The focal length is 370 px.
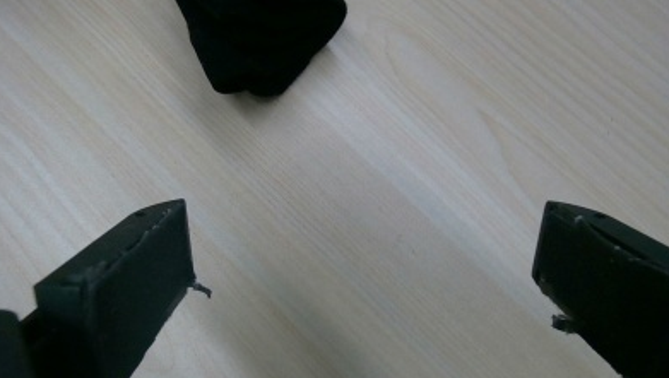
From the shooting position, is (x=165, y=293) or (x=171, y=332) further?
(x=171, y=332)

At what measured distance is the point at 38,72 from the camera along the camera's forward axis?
0.583 feet

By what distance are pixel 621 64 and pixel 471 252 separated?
0.543ft

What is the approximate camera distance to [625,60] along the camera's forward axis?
0.236 metres

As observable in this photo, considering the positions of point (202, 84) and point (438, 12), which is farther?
point (438, 12)

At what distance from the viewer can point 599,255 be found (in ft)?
0.234

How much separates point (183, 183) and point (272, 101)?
60 millimetres

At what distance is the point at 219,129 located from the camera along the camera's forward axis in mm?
183

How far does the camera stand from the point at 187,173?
174 mm

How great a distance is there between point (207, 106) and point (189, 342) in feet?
0.362

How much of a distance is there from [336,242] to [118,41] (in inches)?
5.93

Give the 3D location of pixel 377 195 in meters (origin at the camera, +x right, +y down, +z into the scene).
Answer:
(0.021, 0.003, 0.185)

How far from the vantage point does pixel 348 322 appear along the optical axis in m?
0.166

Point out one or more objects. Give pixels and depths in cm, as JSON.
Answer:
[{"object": "cloth", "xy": [259, 33], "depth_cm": 15.9}]

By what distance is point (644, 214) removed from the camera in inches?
8.10

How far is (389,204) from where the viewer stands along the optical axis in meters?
0.185

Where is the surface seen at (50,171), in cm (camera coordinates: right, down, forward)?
(-12.9, -0.8, 16.6)
